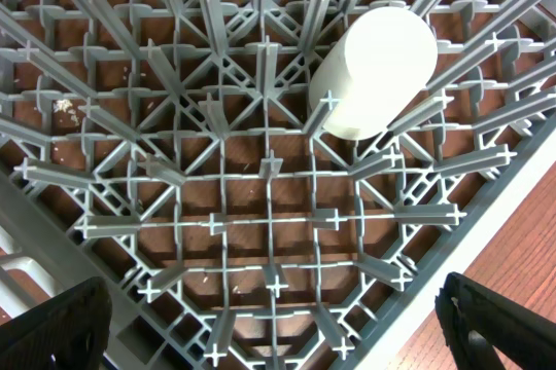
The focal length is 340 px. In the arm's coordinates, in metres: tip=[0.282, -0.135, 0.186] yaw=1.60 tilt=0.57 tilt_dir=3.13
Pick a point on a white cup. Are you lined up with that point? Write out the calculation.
White cup: pixel (375, 72)
Spot straight below the gripper: (262, 256)
Error right in the image: about 0.063 m
Error up in the image: about 0.115 m
Image right, in the arm's axes = (cos(yaw), sin(yaw)) = (cos(1.60), sin(1.60)) = (-0.029, 1.000)
Image up, in the arm's axes = (-sin(yaw), cos(yaw)) = (-1.000, -0.029)
Move = error right * image right + error up * image up = 0.063 * (-0.029, 1.000) + 0.115 * (-1.000, -0.029) = (-0.117, 0.060) m
Target = tip + move = (0.282, -0.135) + (-0.117, 0.060) = (0.165, -0.075) m
Length of the move = sqrt((-0.117)^2 + 0.060^2) = 0.131 m
Lined up (within 0.02 m)? 0.131 >= 0.02, so no
